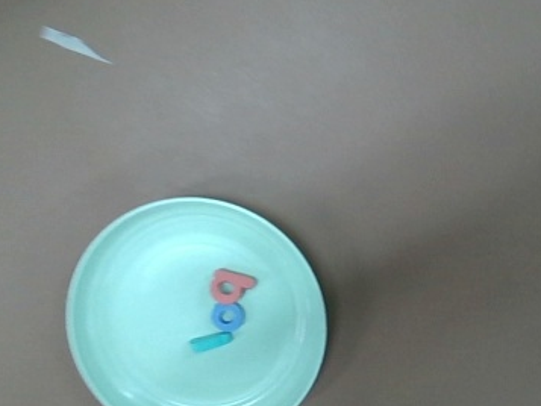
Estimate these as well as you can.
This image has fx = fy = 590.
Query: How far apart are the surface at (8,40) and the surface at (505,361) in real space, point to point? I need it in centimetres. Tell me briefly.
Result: The 3D distance between the surface at (8,40) and the surface at (505,361) comes to 45.4 cm.
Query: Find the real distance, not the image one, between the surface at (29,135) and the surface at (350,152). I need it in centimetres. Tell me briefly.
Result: The surface at (29,135) and the surface at (350,152) are 24.6 cm apart.
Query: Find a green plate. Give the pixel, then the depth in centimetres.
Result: (135,335), 45.9 cm
